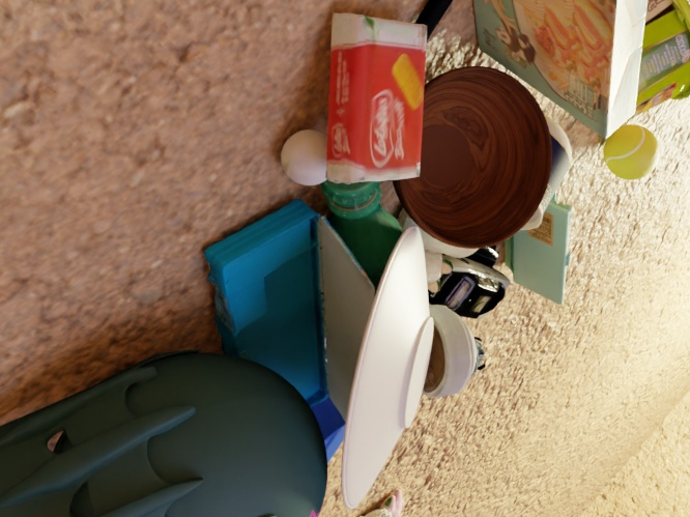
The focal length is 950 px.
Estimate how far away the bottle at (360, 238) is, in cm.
79.0
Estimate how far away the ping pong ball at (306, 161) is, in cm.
68.4
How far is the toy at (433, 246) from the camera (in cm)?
87.6
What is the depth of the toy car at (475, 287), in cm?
98.0
